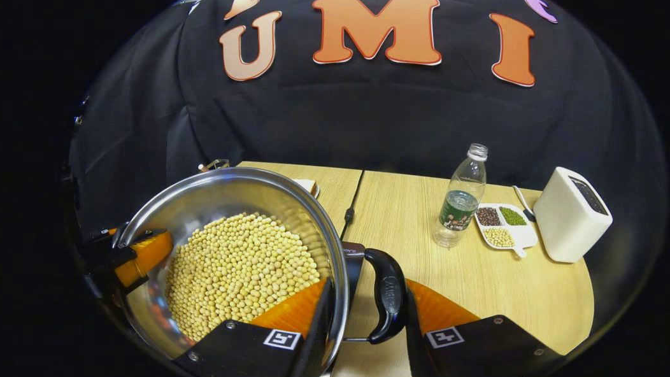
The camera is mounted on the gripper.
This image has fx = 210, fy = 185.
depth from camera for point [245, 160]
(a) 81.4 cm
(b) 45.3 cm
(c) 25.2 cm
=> a
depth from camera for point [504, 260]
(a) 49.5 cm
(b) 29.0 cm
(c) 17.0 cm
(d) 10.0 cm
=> b
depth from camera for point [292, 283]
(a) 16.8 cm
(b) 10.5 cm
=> a
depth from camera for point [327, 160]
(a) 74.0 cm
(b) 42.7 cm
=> a
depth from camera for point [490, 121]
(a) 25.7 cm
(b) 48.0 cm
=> b
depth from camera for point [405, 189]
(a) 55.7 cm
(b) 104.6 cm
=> a
